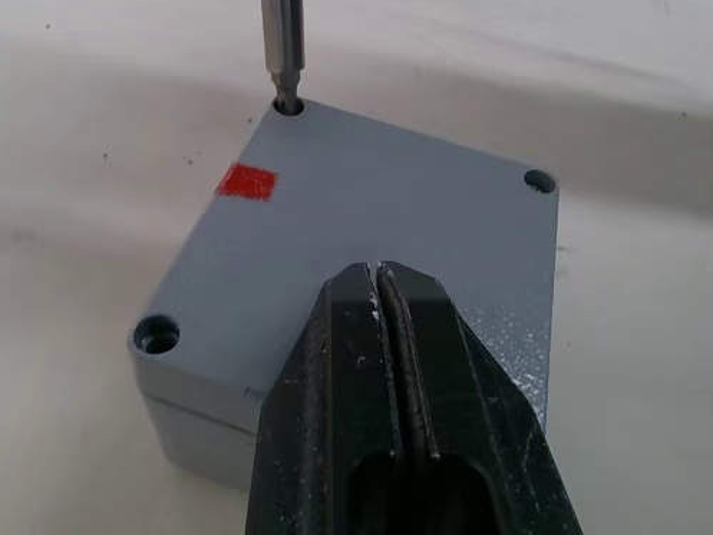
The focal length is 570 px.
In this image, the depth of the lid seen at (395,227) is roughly 116 millimeters.
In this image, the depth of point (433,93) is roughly 227 millimeters.
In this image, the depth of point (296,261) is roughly 107 millimeters.
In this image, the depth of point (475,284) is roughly 108 millimeters.
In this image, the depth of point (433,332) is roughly 73 millimeters.
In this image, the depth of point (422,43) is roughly 246 millimeters.
